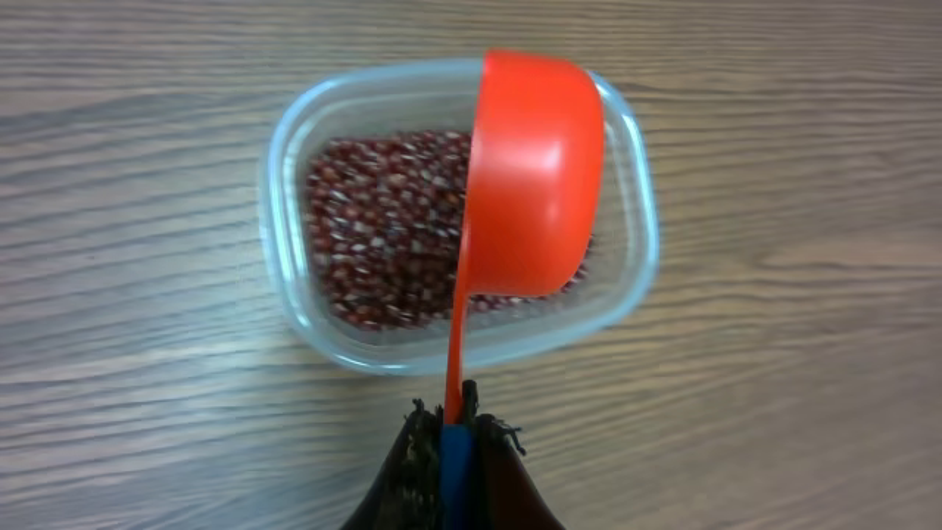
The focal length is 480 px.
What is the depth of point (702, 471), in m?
0.296
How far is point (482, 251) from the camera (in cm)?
10.4
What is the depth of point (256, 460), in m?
0.224
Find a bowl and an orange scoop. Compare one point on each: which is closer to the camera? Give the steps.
Bowl: at (374, 102), depth ≈ 18.6 cm
Orange scoop: at (537, 140), depth ≈ 9.9 cm
Compare the depths: 9.9 < 18.6
Closer to the camera: orange scoop
